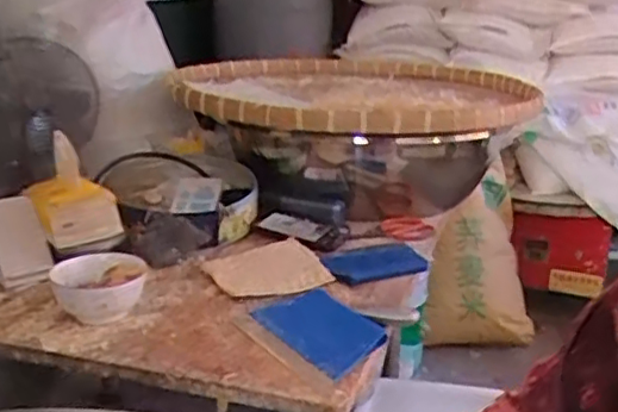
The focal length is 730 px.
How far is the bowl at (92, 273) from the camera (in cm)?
94.6
